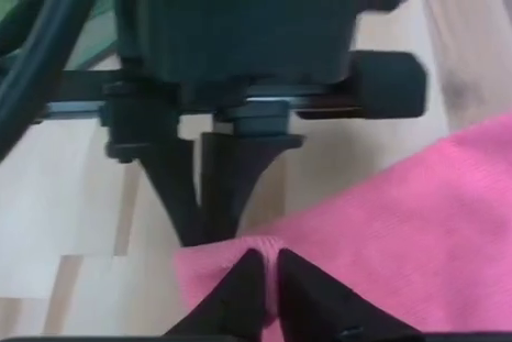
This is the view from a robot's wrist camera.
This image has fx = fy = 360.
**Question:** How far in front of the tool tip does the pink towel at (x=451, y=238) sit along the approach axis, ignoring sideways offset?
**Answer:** 2.2 inches

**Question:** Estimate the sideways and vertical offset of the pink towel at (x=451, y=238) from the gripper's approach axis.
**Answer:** right 3.7 inches, down 0.8 inches

